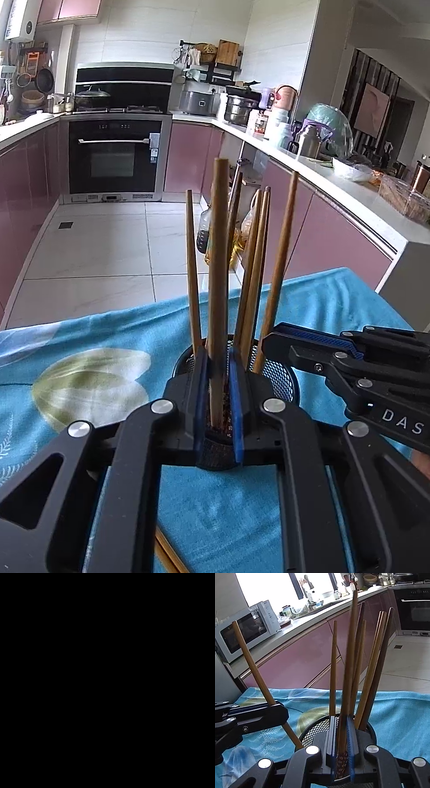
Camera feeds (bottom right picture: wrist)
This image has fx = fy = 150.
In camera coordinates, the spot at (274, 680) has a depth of 83.6 cm.
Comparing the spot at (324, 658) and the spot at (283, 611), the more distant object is the spot at (283, 611).
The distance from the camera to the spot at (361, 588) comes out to 207.8 cm.
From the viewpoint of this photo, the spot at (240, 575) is 106.8 cm away.
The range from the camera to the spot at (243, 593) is 115.2 cm.
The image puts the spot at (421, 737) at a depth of 19.2 cm.
